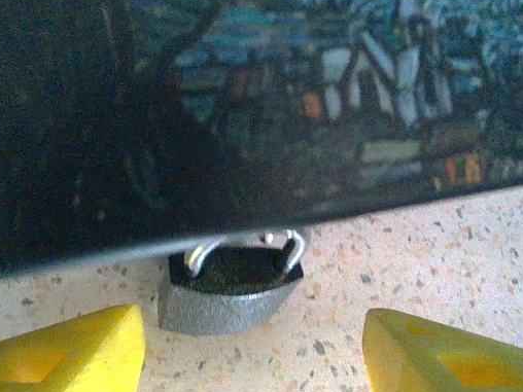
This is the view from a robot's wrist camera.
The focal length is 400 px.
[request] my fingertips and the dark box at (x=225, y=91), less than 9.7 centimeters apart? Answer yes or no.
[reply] Yes.
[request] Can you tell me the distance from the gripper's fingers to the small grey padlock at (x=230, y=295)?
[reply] 0.5 inches.
